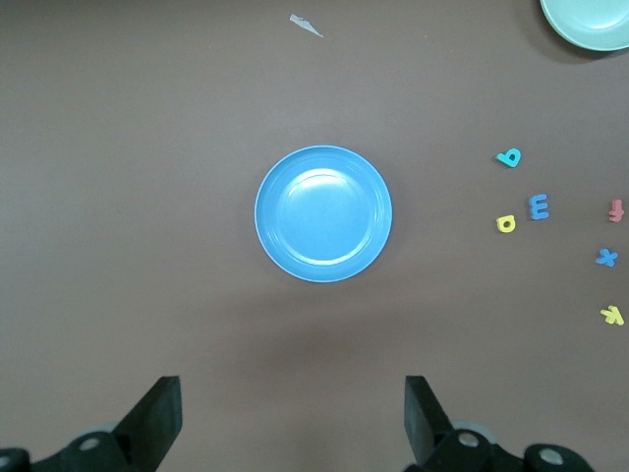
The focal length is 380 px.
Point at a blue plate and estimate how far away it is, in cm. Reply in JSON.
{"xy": [324, 213], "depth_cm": 56.6}
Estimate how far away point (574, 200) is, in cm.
57.1
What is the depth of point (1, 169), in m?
0.562
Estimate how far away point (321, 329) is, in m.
0.591
